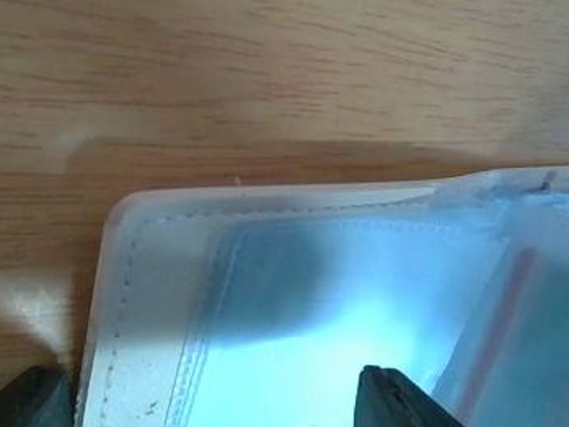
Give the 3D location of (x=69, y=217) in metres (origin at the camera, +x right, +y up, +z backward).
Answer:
(-0.029, -0.001, -0.084)

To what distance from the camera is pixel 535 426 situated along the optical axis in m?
0.118

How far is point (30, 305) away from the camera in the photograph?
0.283 feet

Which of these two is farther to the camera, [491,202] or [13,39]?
[491,202]

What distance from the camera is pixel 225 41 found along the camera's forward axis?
0.086 m

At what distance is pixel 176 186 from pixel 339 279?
0.032 m

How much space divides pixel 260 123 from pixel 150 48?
2.2 centimetres

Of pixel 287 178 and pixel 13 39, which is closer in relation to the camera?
pixel 13 39

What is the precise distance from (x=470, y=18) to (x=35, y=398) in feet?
0.299

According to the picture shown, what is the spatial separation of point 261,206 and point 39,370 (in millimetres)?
40

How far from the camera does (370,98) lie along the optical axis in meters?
0.106

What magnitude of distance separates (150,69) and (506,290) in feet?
0.273

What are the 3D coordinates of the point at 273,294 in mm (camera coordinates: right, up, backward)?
(-2, -12, -100)

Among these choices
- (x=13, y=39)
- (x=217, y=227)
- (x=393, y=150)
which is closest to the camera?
(x=13, y=39)

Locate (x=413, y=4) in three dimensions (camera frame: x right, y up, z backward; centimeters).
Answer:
(2.0, 3.3, -10.2)

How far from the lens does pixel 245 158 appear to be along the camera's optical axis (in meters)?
0.096

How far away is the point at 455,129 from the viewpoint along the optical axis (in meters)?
0.122

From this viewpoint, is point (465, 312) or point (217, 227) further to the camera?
point (465, 312)

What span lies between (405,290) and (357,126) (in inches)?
1.21

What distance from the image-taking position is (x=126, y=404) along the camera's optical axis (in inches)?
3.79

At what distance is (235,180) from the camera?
97 mm

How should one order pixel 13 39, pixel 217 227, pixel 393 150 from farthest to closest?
pixel 393 150 > pixel 217 227 > pixel 13 39

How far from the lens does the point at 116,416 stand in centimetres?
9.7
